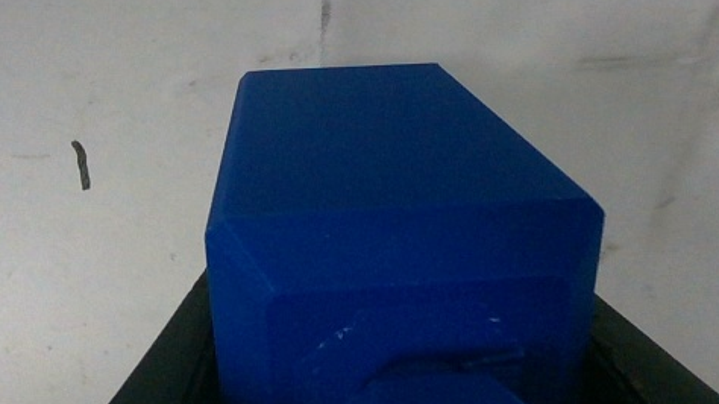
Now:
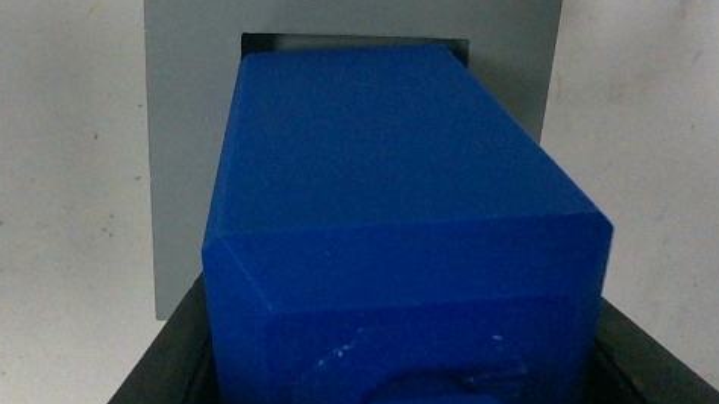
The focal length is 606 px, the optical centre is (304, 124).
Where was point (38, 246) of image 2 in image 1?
out of view
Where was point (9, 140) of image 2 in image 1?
out of view
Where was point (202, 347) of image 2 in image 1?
on the gripper
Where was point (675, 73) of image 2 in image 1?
out of view
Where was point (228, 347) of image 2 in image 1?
on the gripper
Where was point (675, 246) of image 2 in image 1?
out of view
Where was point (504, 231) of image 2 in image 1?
on the gripper
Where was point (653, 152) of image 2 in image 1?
out of view
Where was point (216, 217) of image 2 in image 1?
on the gripper
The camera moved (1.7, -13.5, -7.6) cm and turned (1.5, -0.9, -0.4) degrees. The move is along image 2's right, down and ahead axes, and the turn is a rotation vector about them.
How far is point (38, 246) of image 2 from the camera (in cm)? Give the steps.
Match in image 1: out of view, so can't triangulate
Depth by eye: about 21.6 cm
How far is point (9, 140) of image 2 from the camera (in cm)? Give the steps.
Match in image 1: out of view, so can't triangulate
Depth by eye: about 20.6 cm
